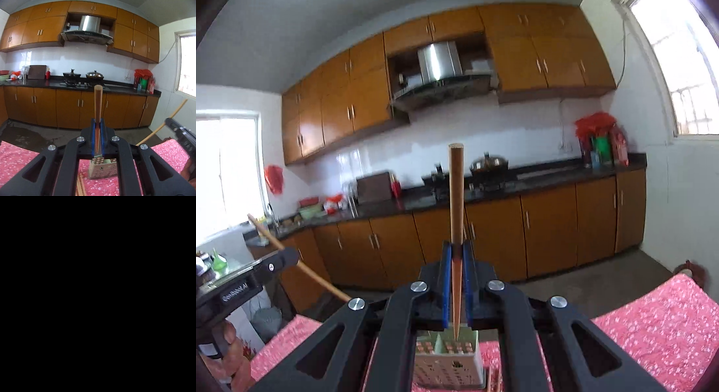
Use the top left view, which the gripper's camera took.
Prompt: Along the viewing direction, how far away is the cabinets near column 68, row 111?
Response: 140 cm

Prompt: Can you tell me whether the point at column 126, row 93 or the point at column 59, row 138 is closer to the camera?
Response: the point at column 59, row 138

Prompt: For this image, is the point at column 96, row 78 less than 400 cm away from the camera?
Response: yes

